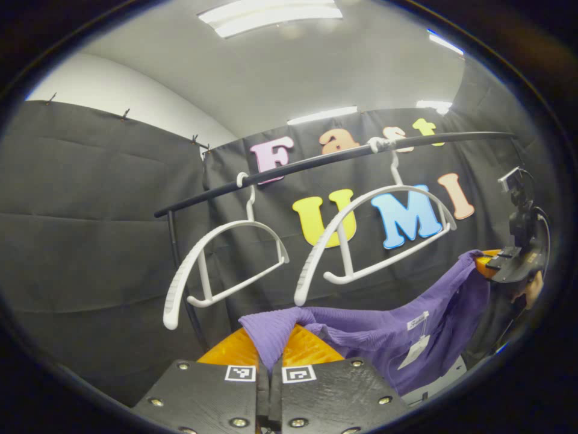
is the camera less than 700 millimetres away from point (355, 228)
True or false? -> false
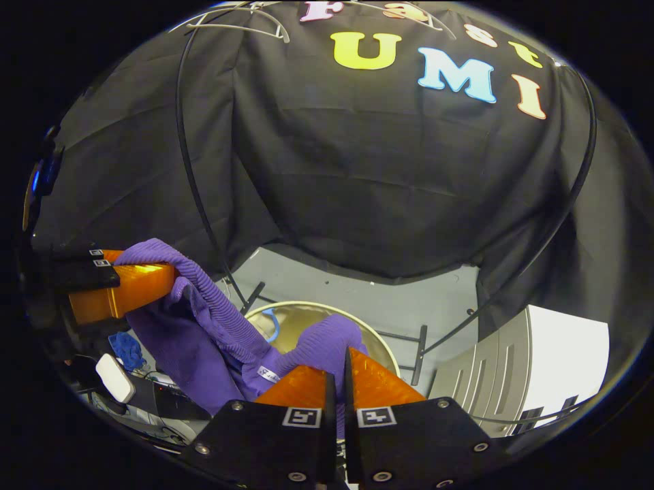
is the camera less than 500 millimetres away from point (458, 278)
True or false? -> false
